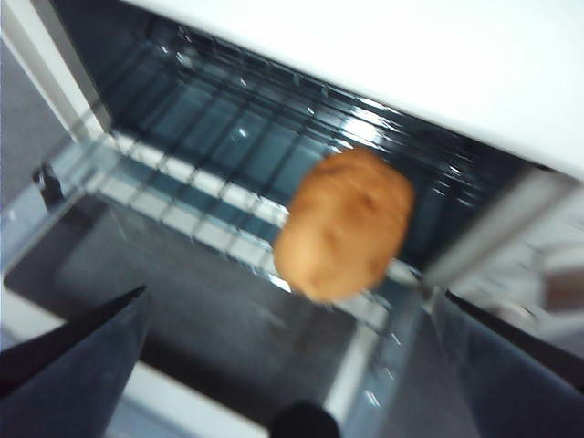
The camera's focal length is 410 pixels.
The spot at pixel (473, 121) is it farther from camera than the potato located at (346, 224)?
No.
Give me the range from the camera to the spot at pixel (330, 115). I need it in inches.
13.3 inches.
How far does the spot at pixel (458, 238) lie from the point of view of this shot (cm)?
21.0 centimetres.
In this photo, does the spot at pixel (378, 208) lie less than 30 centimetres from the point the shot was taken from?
Yes.
